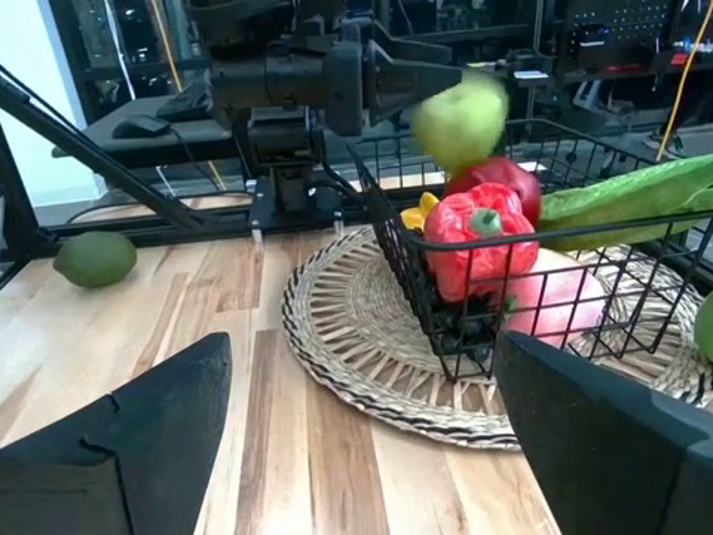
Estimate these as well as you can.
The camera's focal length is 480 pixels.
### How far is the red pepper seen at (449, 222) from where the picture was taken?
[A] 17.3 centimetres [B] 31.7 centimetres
B

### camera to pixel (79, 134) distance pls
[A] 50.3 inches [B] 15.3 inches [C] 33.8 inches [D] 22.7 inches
D

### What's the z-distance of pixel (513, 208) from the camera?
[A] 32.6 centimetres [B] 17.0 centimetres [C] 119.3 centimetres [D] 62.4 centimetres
A

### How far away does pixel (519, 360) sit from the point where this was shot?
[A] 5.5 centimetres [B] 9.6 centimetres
B

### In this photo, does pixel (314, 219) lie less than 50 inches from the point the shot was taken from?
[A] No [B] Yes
B

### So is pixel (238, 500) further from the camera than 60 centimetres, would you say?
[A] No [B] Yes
A

